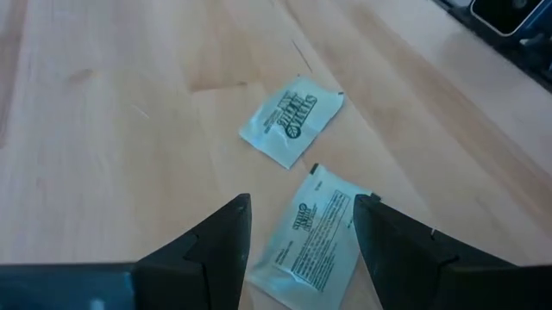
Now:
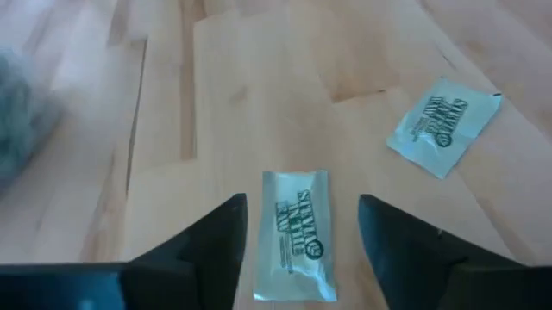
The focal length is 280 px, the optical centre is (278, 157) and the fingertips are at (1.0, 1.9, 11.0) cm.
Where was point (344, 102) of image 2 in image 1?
[202, 91]
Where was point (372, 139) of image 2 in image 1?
[225, 130]
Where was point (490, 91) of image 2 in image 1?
[336, 90]
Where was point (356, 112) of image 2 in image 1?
[214, 103]
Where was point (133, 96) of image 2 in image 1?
out of view
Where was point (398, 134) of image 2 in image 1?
[251, 126]
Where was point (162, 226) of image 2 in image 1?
out of view
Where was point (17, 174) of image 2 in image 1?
out of view
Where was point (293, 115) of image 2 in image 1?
[143, 104]
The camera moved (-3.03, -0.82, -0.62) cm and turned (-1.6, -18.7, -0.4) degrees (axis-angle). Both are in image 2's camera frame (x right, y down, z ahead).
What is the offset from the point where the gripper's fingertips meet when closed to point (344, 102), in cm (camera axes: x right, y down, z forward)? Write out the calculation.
Match in image 1: (202, 91)
Lens distortion: small
Without the rotation = (202, 91) rotated by (1.6, 18.7, 0.4) degrees = (295, 85)
Parallax in x = 295 - 344 = -49 px
Pixels from centre = 295 - 278 = 17 px
Depth = (focal length * move right - pixels from centre * move ahead) / parallax = (280 * (-3.03) - 17 * (-0.62)) / (-49) = (-848.4 - (-10.54)) / (-49) = -837.86 / (-49) = 17.1 cm
Right of the camera = (x - centre x) * depth / focal length = (344 - 278) * 17.1 / 280 = 4.0 cm
Down from the camera = (y - centre y) * depth / focal length = (102 - 157) * 17.1 / 280 = -3.4 cm
From the fingertips = (right, down, depth) - fingertips = (4.0, -3.4, 17.1) - (1.0, 1.9, 11.0) = (3.0, -5.3, 6.1) cm
Would closing now pinch that exact spot? no
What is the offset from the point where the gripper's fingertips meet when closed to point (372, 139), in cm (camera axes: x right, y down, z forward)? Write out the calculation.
Match in image 1: (225, 130)
Lens distortion: small
Without the rotation = (225, 130) rotated by (1.6, 18.7, 0.4) degrees = (317, 122)
Parallax in x = 317 - 372 = -55 px
Pixels from centre = 317 - 278 = 39 px
Depth = (focal length * move right - pixels from centre * move ahead) / parallax = (280 * (-3.03) - 39 * (-0.62)) / (-55) = (-848.4 - (-24.18)) / (-55) = -824.22 / (-55) = 15.0 cm
Right of the camera = (x - centre x) * depth / focal length = (372 - 278) * 15.0 / 280 = 5.0 cm
Down from the camera = (y - centre y) * depth / focal length = (139 - 157) * 15.0 / 280 = -1.0 cm
From the fingertips = (right, down, depth) - fingertips = (5.0, -1.0, 15.0) - (1.0, 1.9, 11.0) = (4.0, -2.9, 4.0) cm
Would closing now pinch that exact spot? no
